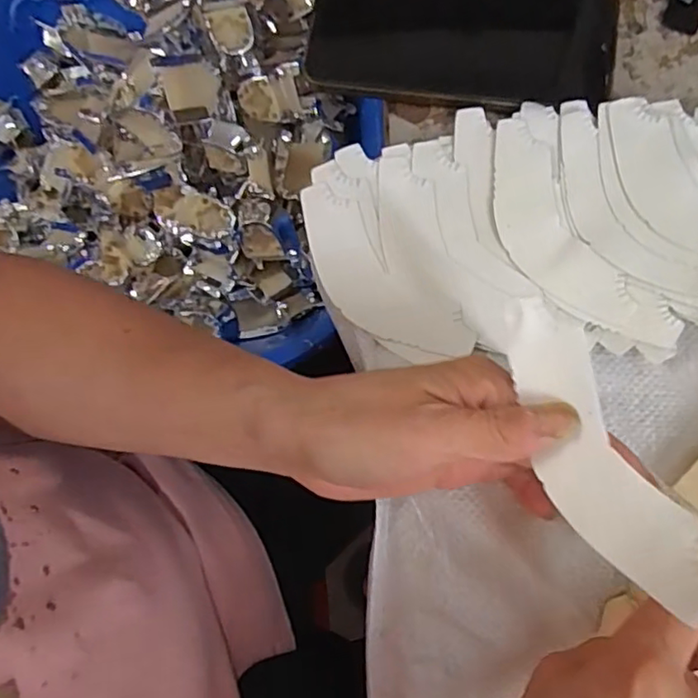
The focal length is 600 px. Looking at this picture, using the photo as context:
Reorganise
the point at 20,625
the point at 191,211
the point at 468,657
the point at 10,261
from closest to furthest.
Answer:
the point at 20,625
the point at 468,657
the point at 10,261
the point at 191,211

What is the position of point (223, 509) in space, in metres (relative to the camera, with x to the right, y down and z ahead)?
(-0.072, 0.100, 0.383)

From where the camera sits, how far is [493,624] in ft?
0.858

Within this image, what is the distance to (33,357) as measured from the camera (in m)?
0.278

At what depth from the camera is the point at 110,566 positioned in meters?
0.291

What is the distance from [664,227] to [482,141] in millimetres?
102

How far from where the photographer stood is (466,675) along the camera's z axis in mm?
261

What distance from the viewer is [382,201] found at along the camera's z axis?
1.023 feet

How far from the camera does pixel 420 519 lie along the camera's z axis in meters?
0.279

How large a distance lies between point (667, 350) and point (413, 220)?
0.463ft

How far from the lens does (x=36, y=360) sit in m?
0.278

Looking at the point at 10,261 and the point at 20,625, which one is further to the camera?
the point at 10,261

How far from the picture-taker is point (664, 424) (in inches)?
10.52

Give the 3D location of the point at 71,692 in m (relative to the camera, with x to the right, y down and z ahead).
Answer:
(-0.103, 0.133, 0.247)

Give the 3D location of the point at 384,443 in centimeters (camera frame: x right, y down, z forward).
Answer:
(1.4, 3.3, 20.6)

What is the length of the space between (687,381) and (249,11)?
385 mm

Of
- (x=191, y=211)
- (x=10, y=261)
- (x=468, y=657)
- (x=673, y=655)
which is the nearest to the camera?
(x=673, y=655)

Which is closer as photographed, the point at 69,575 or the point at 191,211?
the point at 69,575

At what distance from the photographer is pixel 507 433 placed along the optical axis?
0.198 m

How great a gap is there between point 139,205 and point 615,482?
463 mm

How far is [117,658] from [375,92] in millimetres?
294

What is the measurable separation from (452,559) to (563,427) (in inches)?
4.29
